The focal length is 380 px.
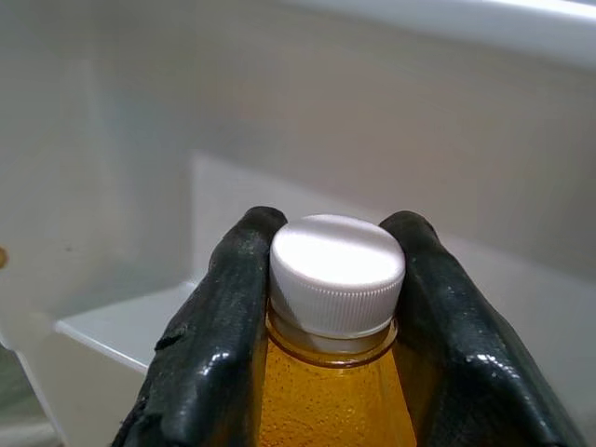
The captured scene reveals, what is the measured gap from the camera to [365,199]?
0.592 feet

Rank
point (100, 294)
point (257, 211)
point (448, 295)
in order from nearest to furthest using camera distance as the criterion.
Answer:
point (448, 295) < point (257, 211) < point (100, 294)

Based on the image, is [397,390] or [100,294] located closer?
[397,390]

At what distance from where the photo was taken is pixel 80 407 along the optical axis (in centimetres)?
30.6

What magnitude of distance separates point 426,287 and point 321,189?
124 millimetres

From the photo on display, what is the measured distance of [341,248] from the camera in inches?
2.99

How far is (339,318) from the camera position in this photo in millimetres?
69

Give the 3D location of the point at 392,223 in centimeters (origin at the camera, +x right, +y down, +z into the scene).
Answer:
(2.4, 0.2, 9.2)

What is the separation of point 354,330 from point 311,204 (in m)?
0.129

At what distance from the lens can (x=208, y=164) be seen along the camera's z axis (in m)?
0.209

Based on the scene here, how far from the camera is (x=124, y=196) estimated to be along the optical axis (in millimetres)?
238

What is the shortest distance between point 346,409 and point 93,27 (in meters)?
0.204

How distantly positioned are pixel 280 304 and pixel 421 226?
38 millimetres

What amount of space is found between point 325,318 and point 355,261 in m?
0.012

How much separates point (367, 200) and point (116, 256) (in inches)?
6.97

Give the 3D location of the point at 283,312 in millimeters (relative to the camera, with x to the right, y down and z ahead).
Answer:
(-3, 18, 72)

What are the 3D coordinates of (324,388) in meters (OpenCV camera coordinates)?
(0.006, 0.035, 0.076)

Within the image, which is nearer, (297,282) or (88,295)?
(297,282)

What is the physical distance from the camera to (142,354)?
219 mm

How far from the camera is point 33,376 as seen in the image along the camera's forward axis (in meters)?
0.261

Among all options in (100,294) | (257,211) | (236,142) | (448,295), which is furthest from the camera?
(100,294)

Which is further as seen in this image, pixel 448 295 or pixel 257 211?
pixel 257 211

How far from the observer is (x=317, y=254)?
73 millimetres
